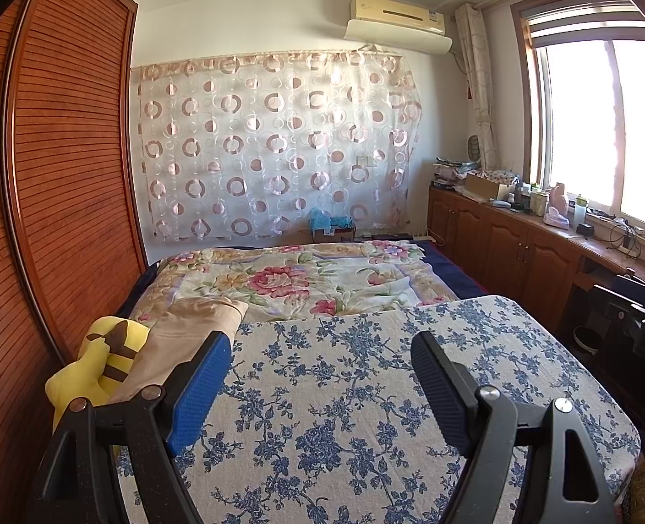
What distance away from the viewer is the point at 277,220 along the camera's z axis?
211.1 cm

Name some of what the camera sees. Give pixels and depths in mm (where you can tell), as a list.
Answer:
- yellow plush toy (93, 368): 367 mm
- beige garment (180, 336): 366 mm
- blue-flowered cover (373, 414): 293 mm
- slatted wooden wardrobe (52, 185)
- flowered quilt (309, 281): 1188 mm
- small bin (587, 339)

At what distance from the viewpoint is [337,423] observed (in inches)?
11.14

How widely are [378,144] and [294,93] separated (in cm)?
73.8

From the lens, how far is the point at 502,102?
1.60m

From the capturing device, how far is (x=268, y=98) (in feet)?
5.81

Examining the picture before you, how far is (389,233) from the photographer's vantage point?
2.27 m

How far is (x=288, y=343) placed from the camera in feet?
1.36

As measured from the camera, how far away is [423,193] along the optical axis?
2.24 metres

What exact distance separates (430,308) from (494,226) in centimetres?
139.7

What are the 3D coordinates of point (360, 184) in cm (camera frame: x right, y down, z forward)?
(29.1, -59.3, 211.6)

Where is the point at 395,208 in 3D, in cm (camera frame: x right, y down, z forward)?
(58.7, -43.5, 221.9)

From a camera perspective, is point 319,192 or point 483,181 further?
point 319,192

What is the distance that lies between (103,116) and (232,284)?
2.959ft

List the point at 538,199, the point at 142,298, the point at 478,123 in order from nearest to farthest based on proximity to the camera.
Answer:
the point at 142,298
the point at 538,199
the point at 478,123

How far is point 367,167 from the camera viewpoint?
6.789ft

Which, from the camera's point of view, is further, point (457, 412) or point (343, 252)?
point (343, 252)

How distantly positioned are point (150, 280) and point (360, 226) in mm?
1590
